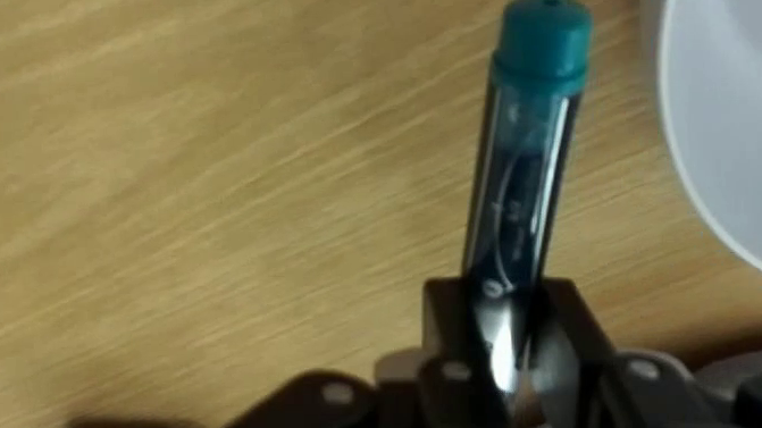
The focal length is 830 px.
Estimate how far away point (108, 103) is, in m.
0.26
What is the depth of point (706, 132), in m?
0.22
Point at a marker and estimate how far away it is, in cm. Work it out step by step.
Location: (538, 60)
Edges: (473, 183), (557, 201)
Apparent span = √((557 − 473)² + (201 − 183)²) = 86 px
Real span ≈ 1.5 cm
Depth = focal length × real span ÷ apparent span = 830 × 1.5 ÷ 86 = 14.5 cm
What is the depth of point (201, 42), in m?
0.25
